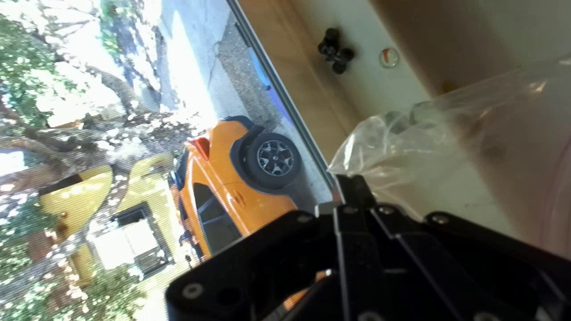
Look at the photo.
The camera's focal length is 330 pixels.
Of the point at <378, 102> and the point at <220, 277>, the more remote from the camera is the point at <378, 102>.
Of the point at <349, 112> and the point at <484, 42>, the shallower in depth is the point at <484, 42>.
Depth comparison of the point at <347, 27> and the point at <558, 37>: the farther is the point at <347, 27>.
From the lens, the point at <460, 51> is about 29.9 centimeters away.
The distance separating the point at <347, 27> and the point at <484, 42> is roughly 11.7 centimeters.
The 3D distance between the point at <220, 277> and the point at <558, 37> comes to 28.9 centimeters.
